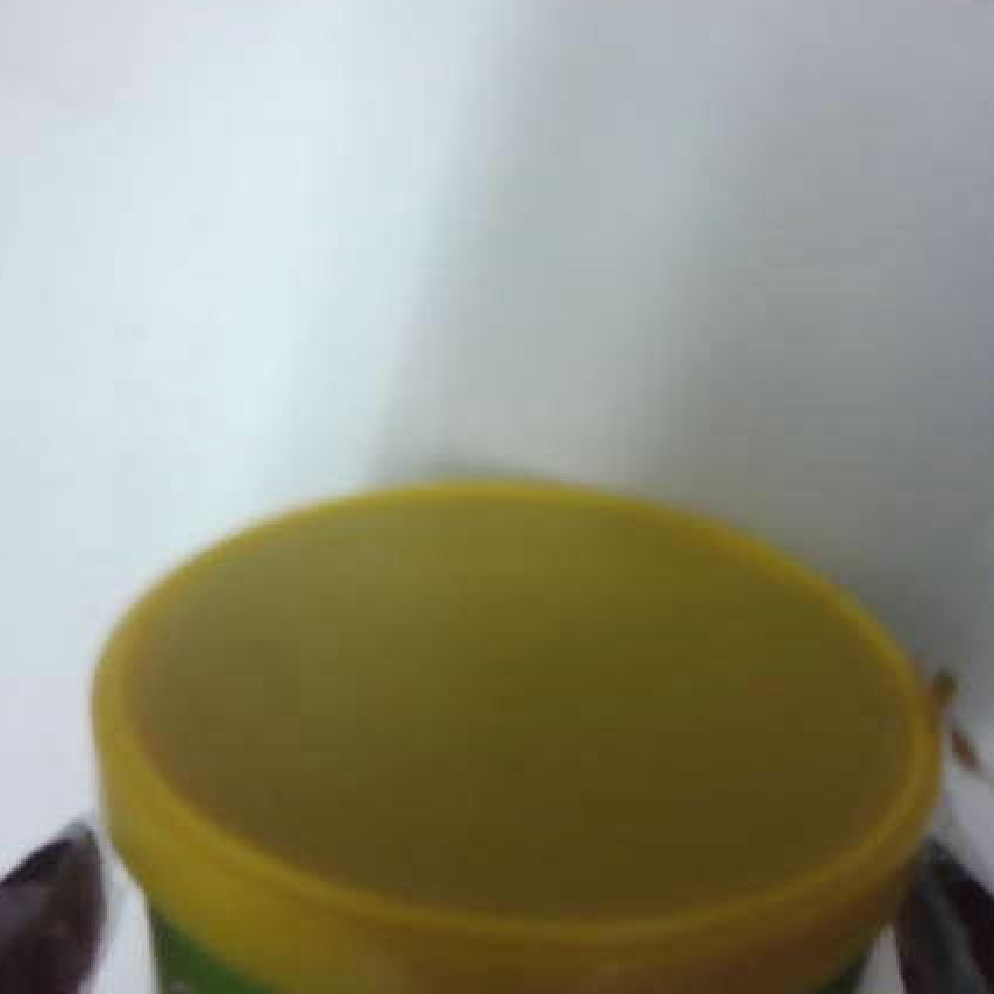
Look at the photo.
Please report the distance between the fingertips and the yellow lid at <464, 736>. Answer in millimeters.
10 mm
